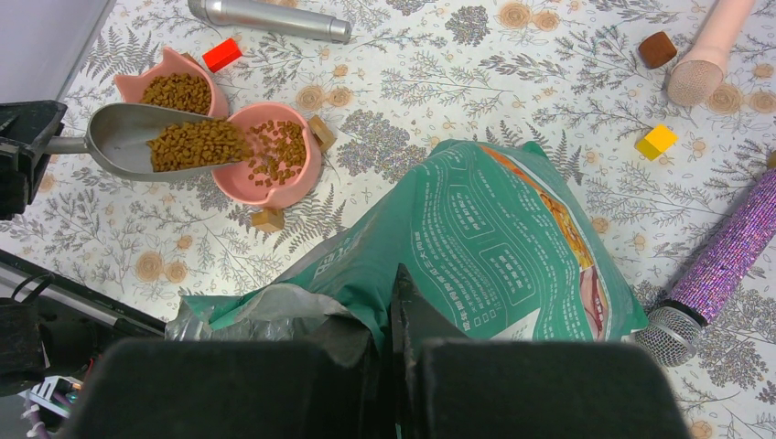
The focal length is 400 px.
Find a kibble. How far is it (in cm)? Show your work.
Location: (178, 91)
Endpoints: (149, 85), (211, 97)
Size in pixels = sqrt((211 - 149)^2 + (97 - 85)^2) = 63 px
Actual size: about 8.5 cm
Distance from the camera = focal length * actual size / size in pixels = 400 * 8.5 / 63 = 54.0 cm
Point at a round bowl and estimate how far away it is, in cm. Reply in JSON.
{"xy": [275, 197], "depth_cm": 43.4}
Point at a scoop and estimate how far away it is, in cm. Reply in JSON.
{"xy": [124, 123], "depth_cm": 38.6}
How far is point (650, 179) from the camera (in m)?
0.443
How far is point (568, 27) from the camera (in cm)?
49.8
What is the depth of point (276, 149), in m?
0.485
